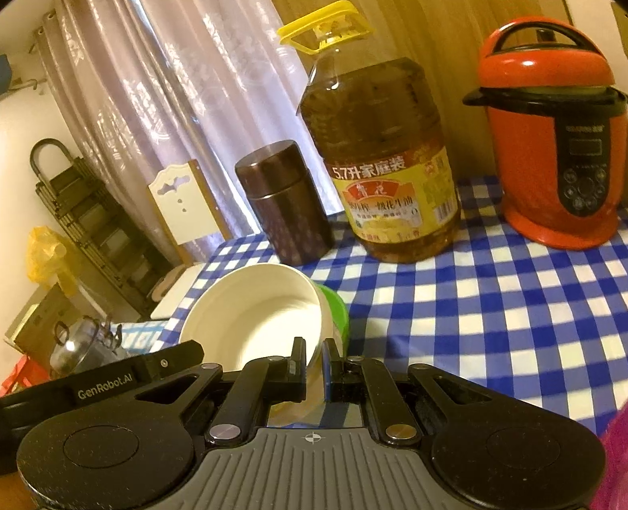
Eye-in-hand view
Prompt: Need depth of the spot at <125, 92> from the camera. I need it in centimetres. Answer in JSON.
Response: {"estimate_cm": 130.7}

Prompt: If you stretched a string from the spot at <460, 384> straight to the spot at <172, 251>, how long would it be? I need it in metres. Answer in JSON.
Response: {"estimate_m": 2.288}

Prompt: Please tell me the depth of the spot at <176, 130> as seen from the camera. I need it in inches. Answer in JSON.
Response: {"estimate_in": 55.5}

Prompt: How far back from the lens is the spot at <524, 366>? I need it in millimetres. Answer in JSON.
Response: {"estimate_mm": 221}

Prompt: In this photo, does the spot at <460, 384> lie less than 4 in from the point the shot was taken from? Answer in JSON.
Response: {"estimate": true}

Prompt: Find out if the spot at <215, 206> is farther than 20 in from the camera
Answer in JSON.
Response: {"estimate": true}

